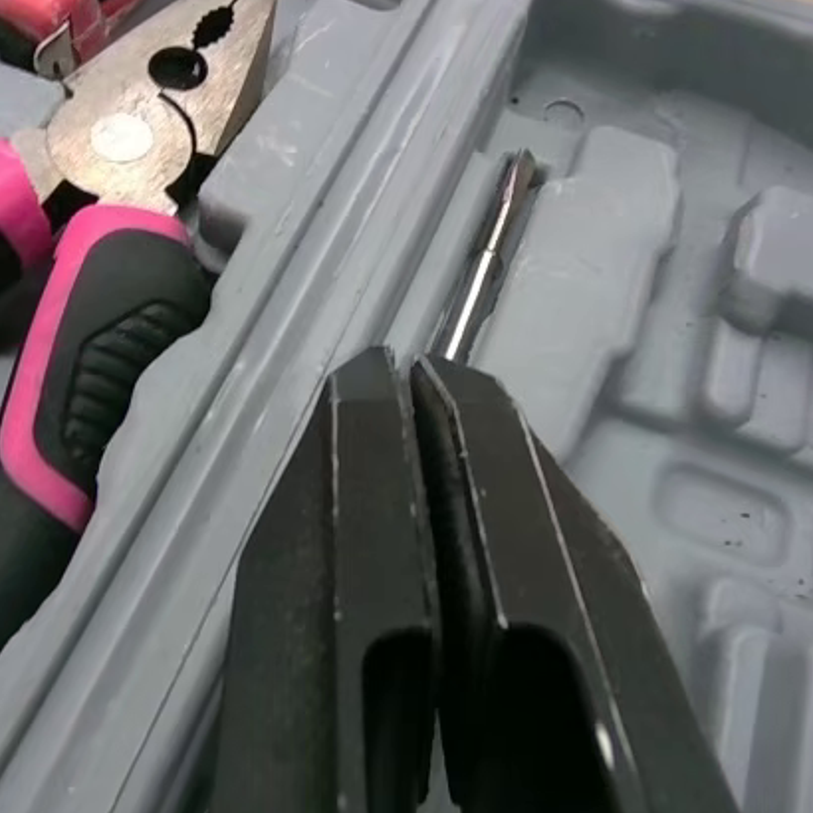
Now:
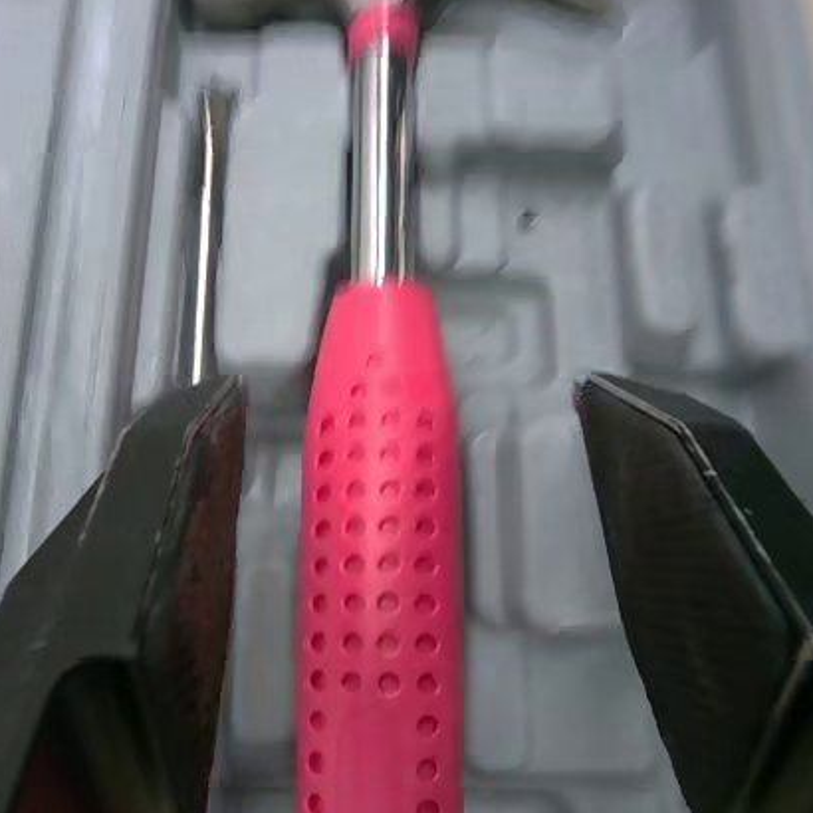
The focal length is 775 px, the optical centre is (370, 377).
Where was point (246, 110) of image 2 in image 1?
[557, 185]
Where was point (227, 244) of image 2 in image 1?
[502, 304]
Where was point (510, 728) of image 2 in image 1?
out of view
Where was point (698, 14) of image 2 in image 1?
out of view
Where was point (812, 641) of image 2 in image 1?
on the gripper
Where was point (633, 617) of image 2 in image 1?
on the gripper
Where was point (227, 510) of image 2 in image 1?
on the gripper
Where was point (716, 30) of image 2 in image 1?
out of view
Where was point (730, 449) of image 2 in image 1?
on the gripper
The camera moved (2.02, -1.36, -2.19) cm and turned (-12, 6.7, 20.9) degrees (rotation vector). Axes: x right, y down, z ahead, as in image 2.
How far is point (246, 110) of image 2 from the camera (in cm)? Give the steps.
Same point in image 1: (557, 185)
Lens distortion: small
With the camera's turn undone = (557, 185) rotated by (12, -6.7, -20.9) degrees = (360, -35)
Parallax in y = -35 - 110 = -145 px
Pixels from centre = -35 - 377 = -412 px
Depth = (focal length * move down - pixels from centre * move ahead) / parallax = (775 * (-1.36) - (-412) * (-2.19)) / (-145) = (-1054 - 902.28) / (-145) = -1956.28 / (-145) = 13.5 cm
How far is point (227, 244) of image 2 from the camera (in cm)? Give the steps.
Same point in image 1: (502, 304)
Lens distortion: small
With the camera's turn undone = (502, 304) rotated by (12, -6.7, -20.9) degrees = (350, 111)
Parallax in y = 111 - 244 = -133 px
Pixels from centre = 111 - 377 = -266 px
Depth = (focal length * move down - pixels from centre * move ahead) / parallax = (775 * (-1.36) - (-266) * (-2.19)) / (-133) = (-1054 - 582.54) / (-133) = -1636.54 / (-133) = 12.3 cm
